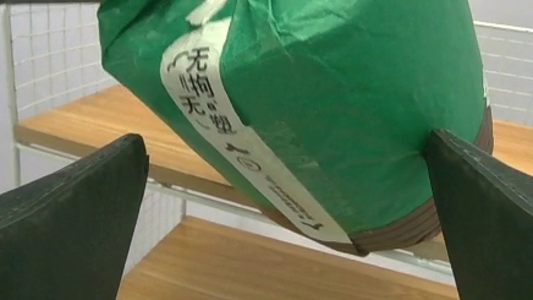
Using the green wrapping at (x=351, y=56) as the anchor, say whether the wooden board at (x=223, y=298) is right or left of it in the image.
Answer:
Left
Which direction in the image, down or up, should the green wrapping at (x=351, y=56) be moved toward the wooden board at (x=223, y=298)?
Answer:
Down
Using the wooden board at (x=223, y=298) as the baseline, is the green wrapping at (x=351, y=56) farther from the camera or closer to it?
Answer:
Closer
